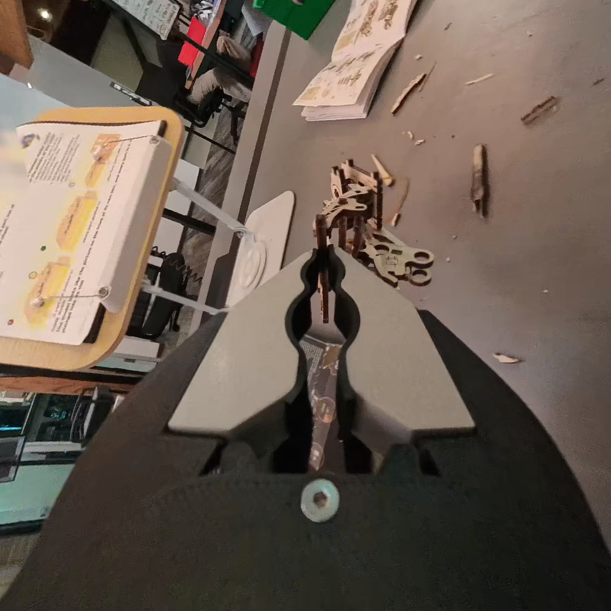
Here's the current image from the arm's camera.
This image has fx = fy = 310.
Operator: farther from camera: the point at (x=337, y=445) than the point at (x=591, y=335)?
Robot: yes
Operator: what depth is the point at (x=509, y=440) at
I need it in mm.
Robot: 61 mm
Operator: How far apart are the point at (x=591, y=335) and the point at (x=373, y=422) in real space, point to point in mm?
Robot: 138 mm
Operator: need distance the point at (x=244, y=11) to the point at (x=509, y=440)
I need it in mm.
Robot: 3995 mm
